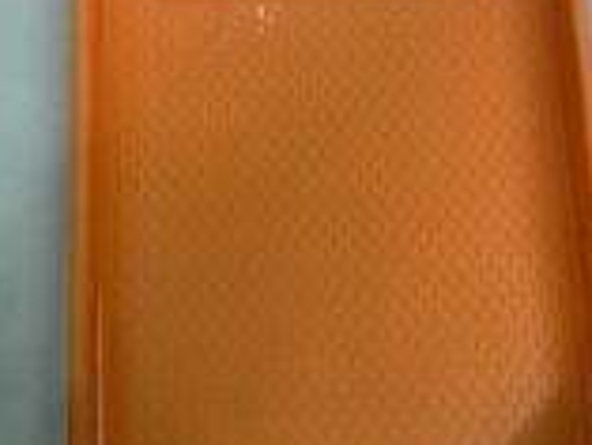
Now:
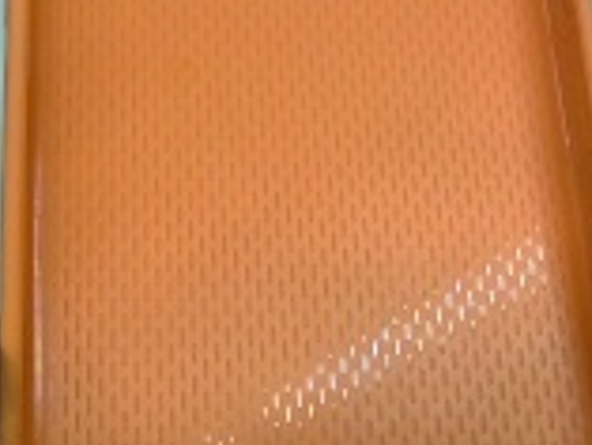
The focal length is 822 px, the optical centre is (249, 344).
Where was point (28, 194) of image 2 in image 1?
moved
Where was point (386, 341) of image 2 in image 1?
moved
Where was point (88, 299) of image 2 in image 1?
moved
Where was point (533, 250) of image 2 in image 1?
moved
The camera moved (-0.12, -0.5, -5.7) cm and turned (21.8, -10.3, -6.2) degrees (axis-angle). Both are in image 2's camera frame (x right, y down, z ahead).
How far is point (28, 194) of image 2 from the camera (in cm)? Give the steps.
Same point in image 1: it moved, so can't triangulate
Estimated depth ≈ 9.3 cm
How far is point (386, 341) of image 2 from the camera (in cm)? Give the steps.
Same point in image 1: it moved, so can't triangulate
Estimated depth ≈ 9.3 cm
